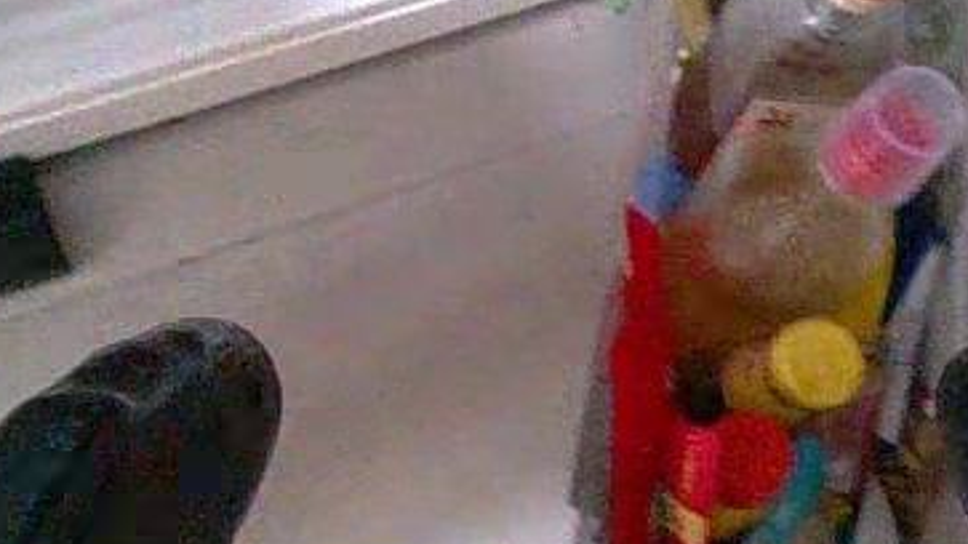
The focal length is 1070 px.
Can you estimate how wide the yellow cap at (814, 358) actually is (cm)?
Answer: ~3.0 centimetres
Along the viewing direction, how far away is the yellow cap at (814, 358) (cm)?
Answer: ~33.0 centimetres
